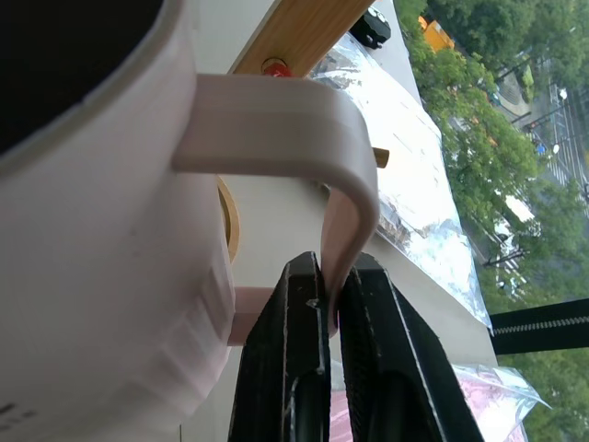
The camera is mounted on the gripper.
Looking at the spot at (x=513, y=391) and the spot at (x=385, y=279), what sits nearer the lens is the spot at (x=385, y=279).
When the spot at (x=202, y=253) and the spot at (x=425, y=216) are compared by distance to the camera, the closer is the spot at (x=202, y=253).
The range from the camera to the spot at (x=456, y=302) is 16 in.
The estimated depth of the spot at (x=312, y=199) from the camera is 13 in.
